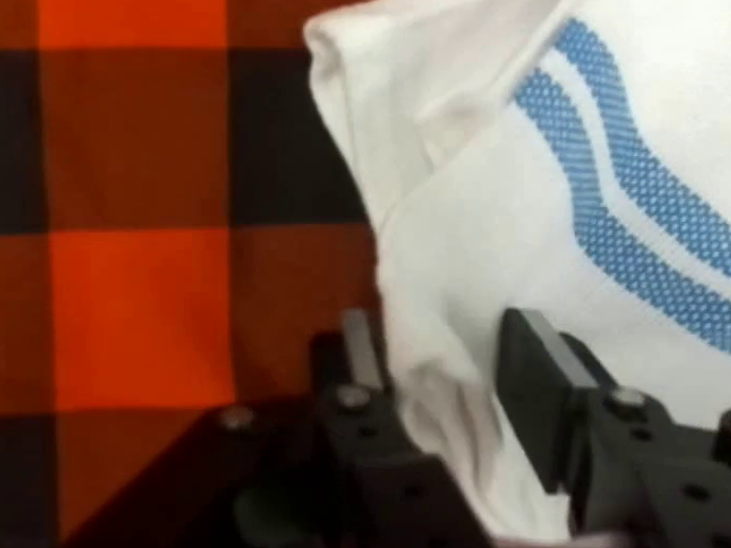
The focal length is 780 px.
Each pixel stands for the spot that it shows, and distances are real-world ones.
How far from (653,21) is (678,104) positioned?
1.8 cm

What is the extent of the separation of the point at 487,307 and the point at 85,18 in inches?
4.17

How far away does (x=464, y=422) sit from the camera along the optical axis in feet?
0.55

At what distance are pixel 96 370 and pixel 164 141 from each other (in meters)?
0.05

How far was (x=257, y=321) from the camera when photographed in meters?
0.18

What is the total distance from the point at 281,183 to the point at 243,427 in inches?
2.98

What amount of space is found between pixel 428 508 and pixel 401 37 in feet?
0.34

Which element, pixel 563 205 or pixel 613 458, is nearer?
pixel 613 458

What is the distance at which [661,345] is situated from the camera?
0.582 ft

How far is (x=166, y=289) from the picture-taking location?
173 mm

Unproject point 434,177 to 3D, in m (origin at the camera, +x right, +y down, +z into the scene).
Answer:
(0.014, -0.020, 0.164)

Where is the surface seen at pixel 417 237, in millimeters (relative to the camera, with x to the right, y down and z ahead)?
(11, -8, 164)

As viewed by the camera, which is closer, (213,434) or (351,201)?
(213,434)

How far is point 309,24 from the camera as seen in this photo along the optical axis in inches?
6.66

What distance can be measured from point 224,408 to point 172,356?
0.06 meters

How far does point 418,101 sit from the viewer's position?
16.5 centimetres

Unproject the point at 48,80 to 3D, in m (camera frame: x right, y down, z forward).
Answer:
(-0.068, -0.042, 0.163)

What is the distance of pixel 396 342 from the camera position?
0.533 ft

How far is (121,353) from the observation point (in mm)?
172

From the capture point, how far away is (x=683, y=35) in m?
0.17

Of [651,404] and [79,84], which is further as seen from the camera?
[79,84]
